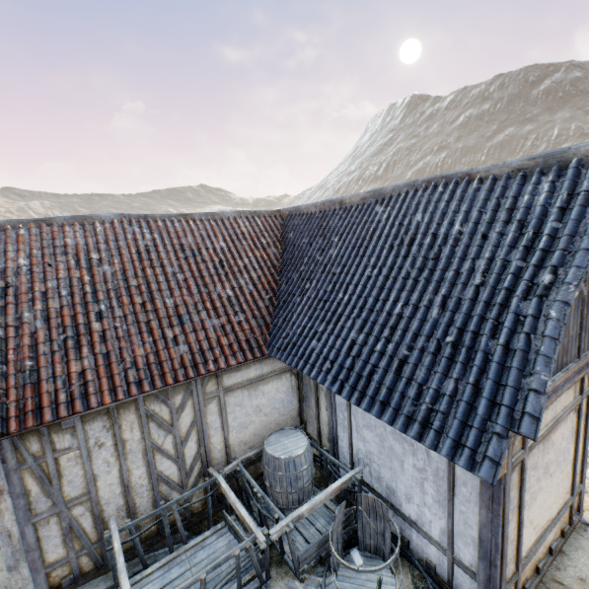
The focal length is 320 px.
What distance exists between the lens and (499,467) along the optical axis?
9.77 feet

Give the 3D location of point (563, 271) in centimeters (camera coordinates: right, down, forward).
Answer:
(285, -24, 336)

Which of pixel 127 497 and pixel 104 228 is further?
pixel 104 228

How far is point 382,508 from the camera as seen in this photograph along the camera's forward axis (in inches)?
199

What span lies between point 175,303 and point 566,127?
3613 inches

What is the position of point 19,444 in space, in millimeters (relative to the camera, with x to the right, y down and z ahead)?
(-3894, 2116, 4486)

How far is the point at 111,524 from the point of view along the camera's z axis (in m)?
5.01

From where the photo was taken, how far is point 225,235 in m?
8.15

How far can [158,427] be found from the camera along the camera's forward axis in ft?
18.3

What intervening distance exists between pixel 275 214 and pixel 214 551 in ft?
25.8

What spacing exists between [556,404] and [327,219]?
540 cm

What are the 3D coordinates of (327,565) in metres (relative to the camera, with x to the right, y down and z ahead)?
(0.52, 4.34, 5.17)

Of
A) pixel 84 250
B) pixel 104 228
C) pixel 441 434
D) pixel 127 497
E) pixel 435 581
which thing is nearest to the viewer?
pixel 441 434

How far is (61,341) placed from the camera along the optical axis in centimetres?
525

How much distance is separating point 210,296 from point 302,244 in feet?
8.45

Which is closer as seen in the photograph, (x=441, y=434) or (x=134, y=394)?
(x=441, y=434)

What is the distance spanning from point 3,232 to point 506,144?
92626 millimetres

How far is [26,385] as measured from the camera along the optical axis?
4.67 meters

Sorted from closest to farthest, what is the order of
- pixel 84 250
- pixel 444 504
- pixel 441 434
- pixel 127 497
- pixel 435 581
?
pixel 441 434, pixel 444 504, pixel 435 581, pixel 127 497, pixel 84 250

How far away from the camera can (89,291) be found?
5918mm

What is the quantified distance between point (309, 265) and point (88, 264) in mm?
4542

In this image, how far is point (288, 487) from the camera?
600 centimetres
